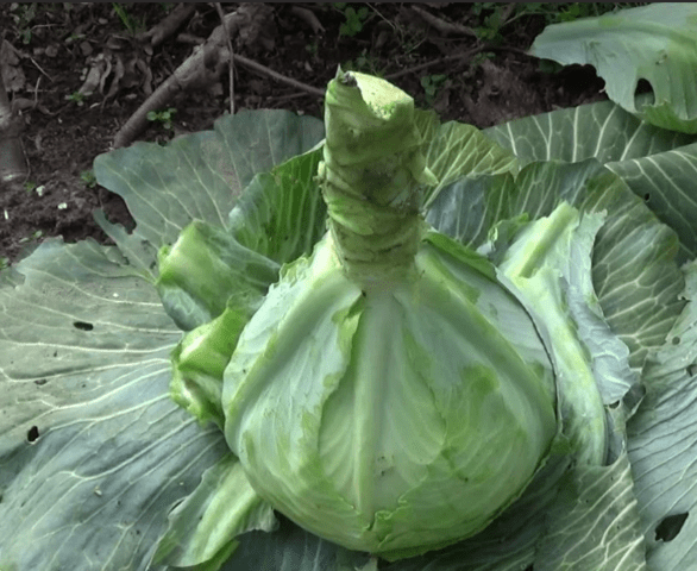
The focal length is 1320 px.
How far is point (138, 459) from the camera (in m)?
0.72
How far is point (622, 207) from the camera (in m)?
0.78
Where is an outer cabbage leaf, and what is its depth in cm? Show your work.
Pixel: (610, 259)
Endpoints: (460, 181), (682, 305)
Apparent span = sqrt((682 - 460)**2 + (305 - 181)**2) = 254 px
True span ~ 15.0 cm
Depth = focal length * true span / apparent span = 1320 * 15.0 / 254 = 78.0 cm
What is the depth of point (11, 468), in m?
0.73
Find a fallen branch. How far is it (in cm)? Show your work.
Pixel: (201, 75)
Endpoints: (113, 142), (256, 6)
Apparent span = sqrt((256 - 113)**2 + (142 - 6)**2) = 197 px
True span ~ 16.0 cm
Depth = focal length * true span / apparent span = 1320 * 16.0 / 197 = 107.2 cm
